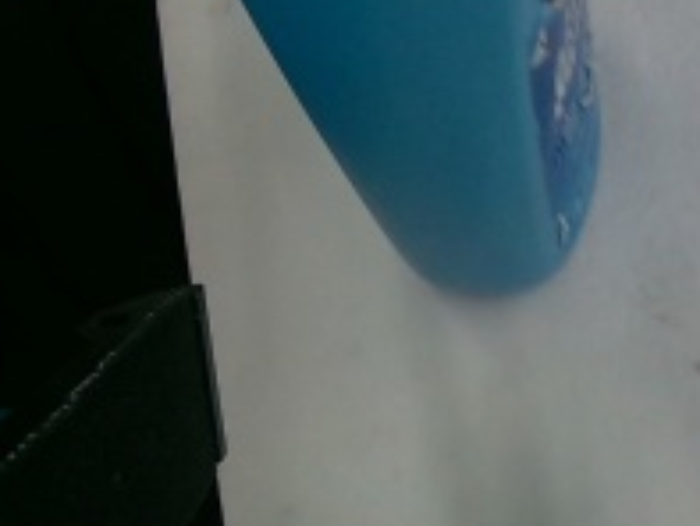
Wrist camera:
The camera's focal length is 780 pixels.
Is the spot at column 637, row 456 located more distant from the camera compared to the spot at column 321, row 364? No
Need depth of the spot at column 83, row 101 from the camera. Answer in mm. 311 millimetres
How distant is the spot at column 357, row 474 from the spot at column 598, row 143 (mm)? 102 millimetres
Depth to the spot at column 357, row 474, please. Answer in mm. 190 millimetres
Of the two, the spot at column 598, row 143 and the spot at column 314, row 186, which is closest to the camera? The spot at column 598, row 143
how far away is the spot at column 637, row 456 from the spot at column 314, row 186
Answer in mm. 112 millimetres
What's the camera depth reading for the spot at column 371, row 289 (mm)? 205 millimetres
